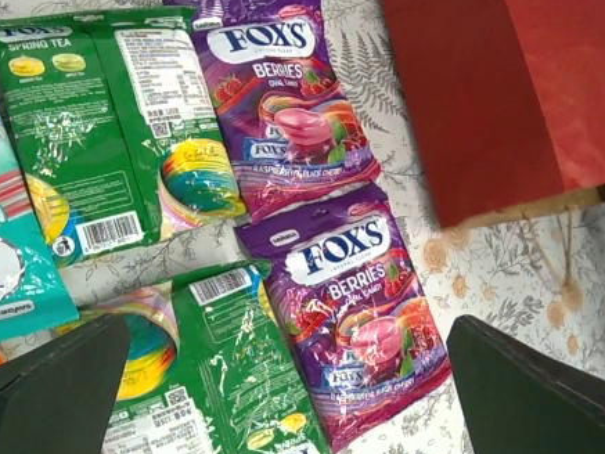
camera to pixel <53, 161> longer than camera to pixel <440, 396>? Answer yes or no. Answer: No.
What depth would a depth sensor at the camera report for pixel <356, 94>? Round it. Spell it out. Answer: Forty-eight centimetres.
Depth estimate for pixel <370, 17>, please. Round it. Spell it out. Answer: Fifty-one centimetres.
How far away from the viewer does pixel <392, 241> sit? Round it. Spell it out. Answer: Forty-three centimetres.
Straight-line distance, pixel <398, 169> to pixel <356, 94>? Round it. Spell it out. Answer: Eight centimetres.
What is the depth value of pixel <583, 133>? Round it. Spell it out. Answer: Forty-two centimetres.
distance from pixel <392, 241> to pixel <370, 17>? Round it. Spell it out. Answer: Twenty-two centimetres.
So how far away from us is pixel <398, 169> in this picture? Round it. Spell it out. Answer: Forty-nine centimetres.
